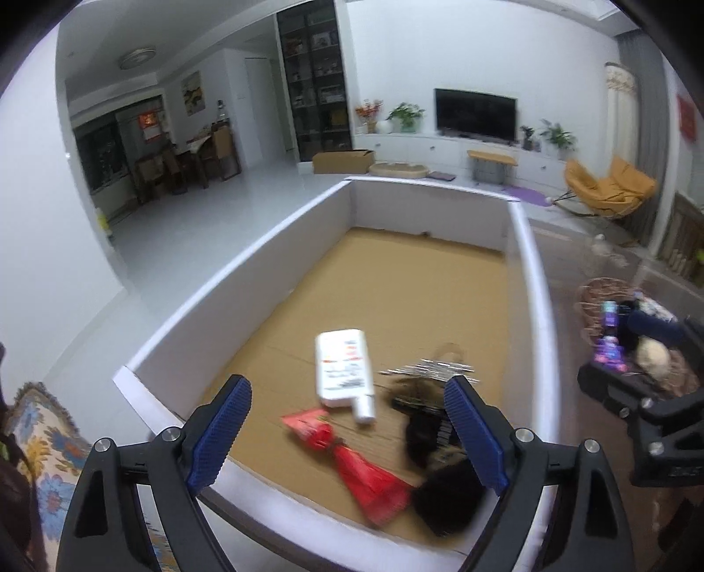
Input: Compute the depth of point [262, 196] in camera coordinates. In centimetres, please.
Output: 256.5 cm.
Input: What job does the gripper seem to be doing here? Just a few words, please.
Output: Sorting or picking up small items
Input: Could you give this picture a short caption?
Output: Gripper over a box in a living room
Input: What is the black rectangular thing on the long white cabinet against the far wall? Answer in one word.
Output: Television
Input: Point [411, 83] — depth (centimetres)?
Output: 221.2 cm.
